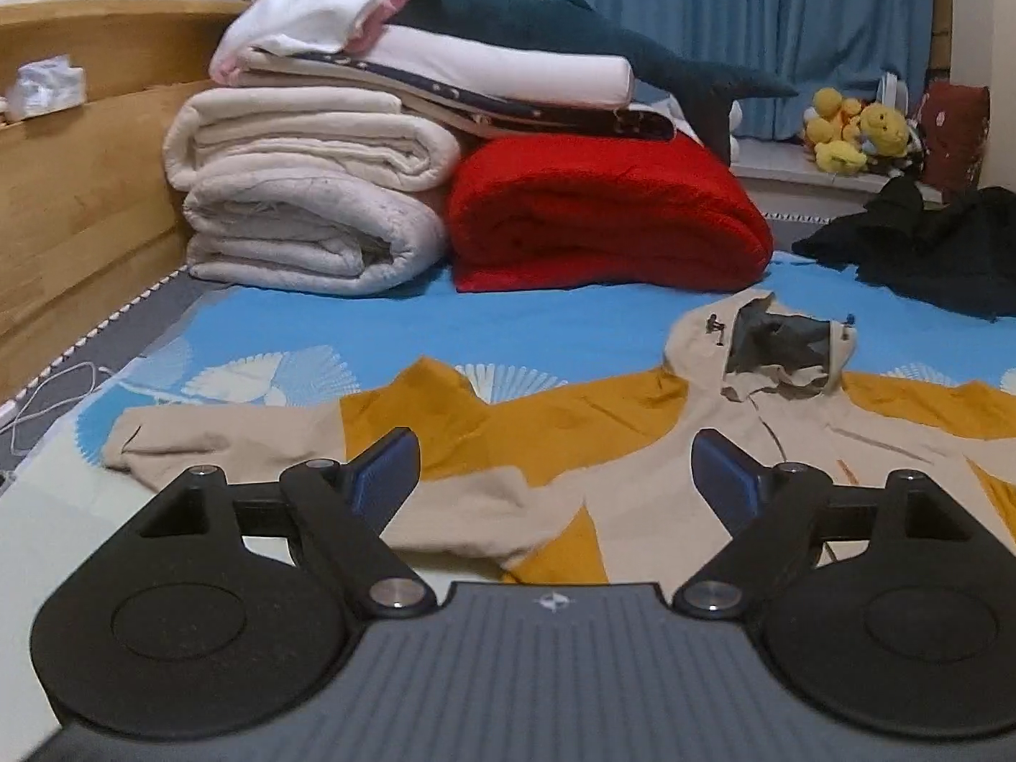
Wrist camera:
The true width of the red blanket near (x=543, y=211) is 257 mm.
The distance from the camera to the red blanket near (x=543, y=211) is 890 mm.
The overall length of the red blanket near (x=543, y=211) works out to 563 mm.
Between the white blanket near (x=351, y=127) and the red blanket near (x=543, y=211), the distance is 393 mm.
